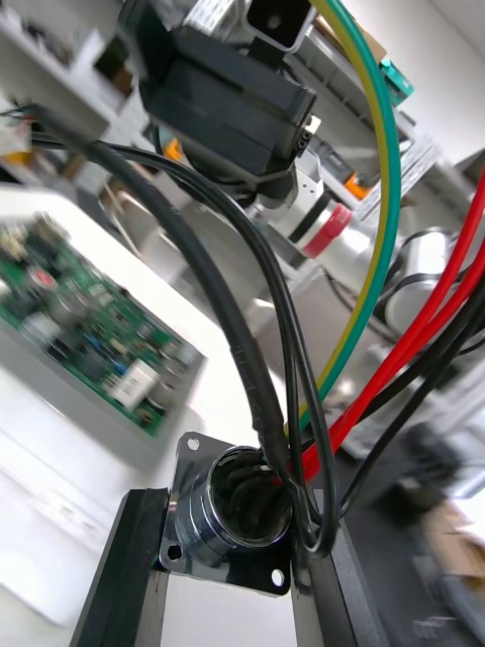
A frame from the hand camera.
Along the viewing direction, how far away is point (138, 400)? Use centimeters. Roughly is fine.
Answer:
approx. 22 centimetres
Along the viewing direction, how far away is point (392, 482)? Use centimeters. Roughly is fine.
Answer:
approx. 252 centimetres
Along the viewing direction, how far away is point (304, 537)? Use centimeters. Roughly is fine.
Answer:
approx. 8 centimetres
